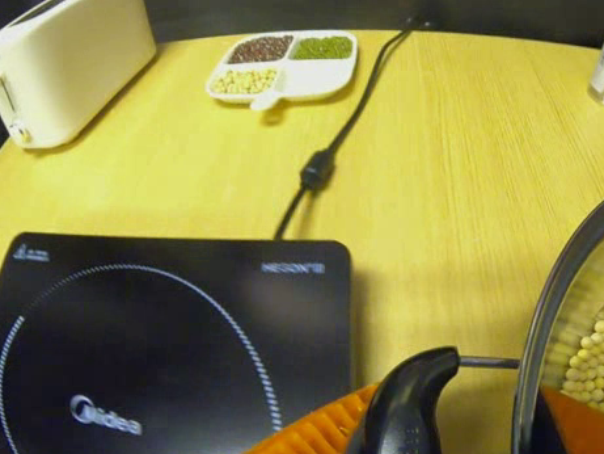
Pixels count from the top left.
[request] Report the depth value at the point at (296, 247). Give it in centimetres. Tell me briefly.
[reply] Close to 23.4 centimetres.
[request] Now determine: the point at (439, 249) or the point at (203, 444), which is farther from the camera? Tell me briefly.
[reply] The point at (439, 249) sits farther back.
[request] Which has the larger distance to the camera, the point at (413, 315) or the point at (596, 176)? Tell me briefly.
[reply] The point at (596, 176), I'd say.
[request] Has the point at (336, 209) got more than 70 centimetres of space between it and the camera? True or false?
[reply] false
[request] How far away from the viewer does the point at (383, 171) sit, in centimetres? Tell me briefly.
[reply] Depth: 33.1 centimetres.
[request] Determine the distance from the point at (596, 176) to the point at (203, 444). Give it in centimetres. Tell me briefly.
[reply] approx 36.3 centimetres
